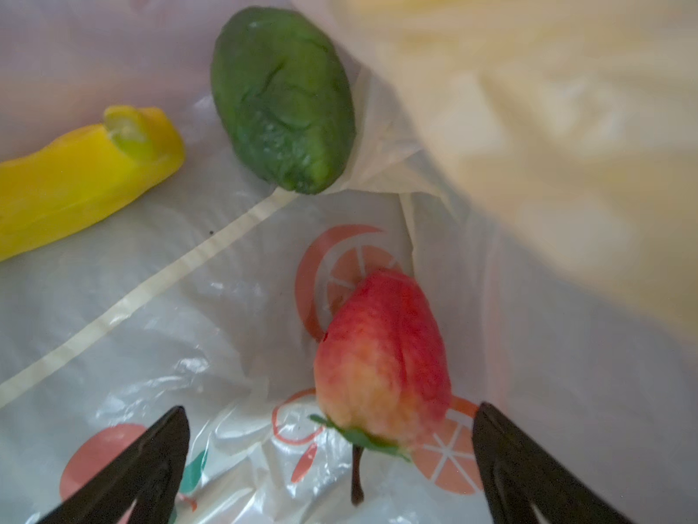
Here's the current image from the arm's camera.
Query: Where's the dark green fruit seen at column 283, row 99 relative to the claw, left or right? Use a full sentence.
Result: To bring the tool in line with the dark green fruit seen at column 283, row 99, nudge it left.
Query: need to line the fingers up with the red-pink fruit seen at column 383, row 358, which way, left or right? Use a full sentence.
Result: With respect to the fingers, the red-pink fruit seen at column 383, row 358 is located on the right.
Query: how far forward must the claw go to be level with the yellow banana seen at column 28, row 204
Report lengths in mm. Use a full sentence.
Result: Moving straight along its axis, the tool tip reaches the level of the yellow banana seen at column 28, row 204 after 57 mm.
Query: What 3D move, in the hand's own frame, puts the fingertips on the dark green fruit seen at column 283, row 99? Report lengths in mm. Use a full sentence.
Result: Shift 15 mm to the left, 87 mm up and 63 mm forward.
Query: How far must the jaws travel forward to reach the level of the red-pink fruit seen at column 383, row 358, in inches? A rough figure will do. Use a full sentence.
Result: Along the tool axis, the red-pink fruit seen at column 383, row 358 sits beyond the tool tip by 1 in.
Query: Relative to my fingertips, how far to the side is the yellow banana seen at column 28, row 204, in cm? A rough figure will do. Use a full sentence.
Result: To line the gripper up with the yellow banana seen at column 28, row 204, it needs to move 12 cm to the left.
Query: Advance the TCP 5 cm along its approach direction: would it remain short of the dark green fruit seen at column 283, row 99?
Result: yes
